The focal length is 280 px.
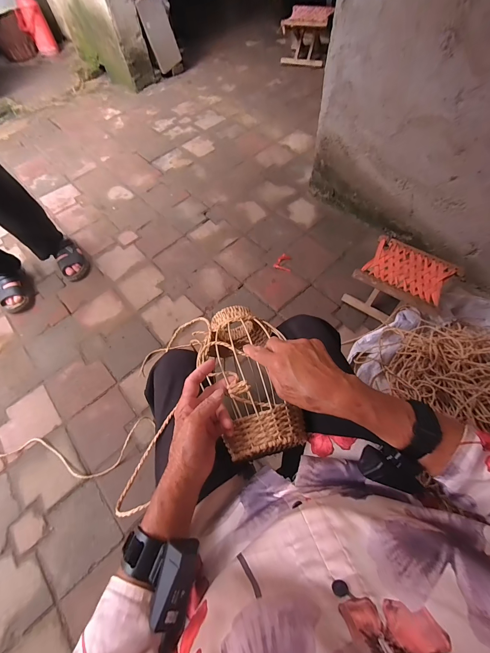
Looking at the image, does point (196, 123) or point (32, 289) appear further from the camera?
point (196, 123)

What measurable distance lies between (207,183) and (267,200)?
35.9 cm

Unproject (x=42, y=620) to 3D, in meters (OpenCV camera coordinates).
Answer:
(-0.515, 0.749, 0.706)

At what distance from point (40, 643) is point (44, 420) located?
56.5 cm

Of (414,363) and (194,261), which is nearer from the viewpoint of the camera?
(414,363)

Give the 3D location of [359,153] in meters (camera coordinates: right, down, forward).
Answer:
(0.459, -0.691, 1.108)

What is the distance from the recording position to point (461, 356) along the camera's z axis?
0.81 m

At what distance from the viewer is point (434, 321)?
96.5 cm

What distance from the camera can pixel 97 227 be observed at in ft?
4.61

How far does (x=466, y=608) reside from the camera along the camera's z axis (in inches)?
7.10

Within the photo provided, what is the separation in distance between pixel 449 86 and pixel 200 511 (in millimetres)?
1188

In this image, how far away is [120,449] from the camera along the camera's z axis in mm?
873

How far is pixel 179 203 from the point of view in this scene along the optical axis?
1.45m

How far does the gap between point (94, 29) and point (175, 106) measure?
737 mm

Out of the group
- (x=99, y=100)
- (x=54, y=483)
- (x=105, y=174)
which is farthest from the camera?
(x=99, y=100)

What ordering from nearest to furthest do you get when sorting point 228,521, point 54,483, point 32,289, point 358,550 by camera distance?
1. point 358,550
2. point 228,521
3. point 54,483
4. point 32,289

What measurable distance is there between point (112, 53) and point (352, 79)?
1.90m

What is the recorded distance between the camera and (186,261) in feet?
4.16

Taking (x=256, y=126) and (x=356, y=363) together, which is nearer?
(x=356, y=363)

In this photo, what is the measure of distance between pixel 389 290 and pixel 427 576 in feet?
2.80

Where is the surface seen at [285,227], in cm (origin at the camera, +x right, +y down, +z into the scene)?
(19.6, -47.5, 133.2)

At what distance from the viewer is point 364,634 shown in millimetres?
186

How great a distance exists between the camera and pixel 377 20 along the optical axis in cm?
79.1
